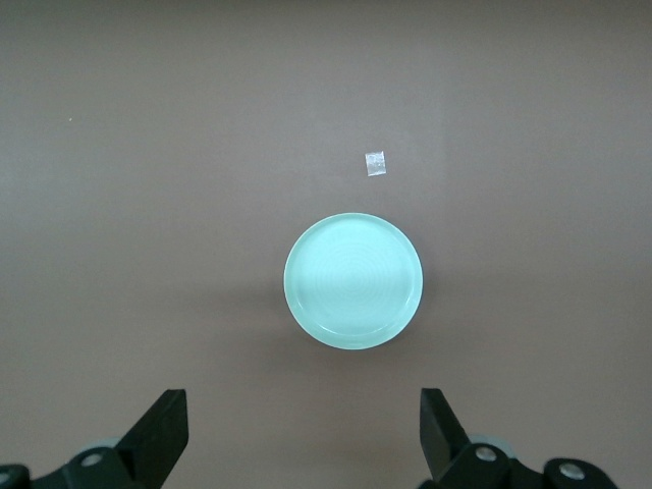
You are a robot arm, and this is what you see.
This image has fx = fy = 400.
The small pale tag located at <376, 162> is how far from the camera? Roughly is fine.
around 519 millimetres
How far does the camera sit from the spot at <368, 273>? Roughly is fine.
around 532 millimetres
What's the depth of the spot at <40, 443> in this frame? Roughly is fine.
around 586 millimetres
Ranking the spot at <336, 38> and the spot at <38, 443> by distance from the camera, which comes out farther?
the spot at <38, 443>
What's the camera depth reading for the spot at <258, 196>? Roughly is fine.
around 531 millimetres
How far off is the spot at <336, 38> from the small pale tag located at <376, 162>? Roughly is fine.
around 166 millimetres
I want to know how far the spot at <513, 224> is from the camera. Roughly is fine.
around 520 millimetres
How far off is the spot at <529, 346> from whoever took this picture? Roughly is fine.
around 537 millimetres
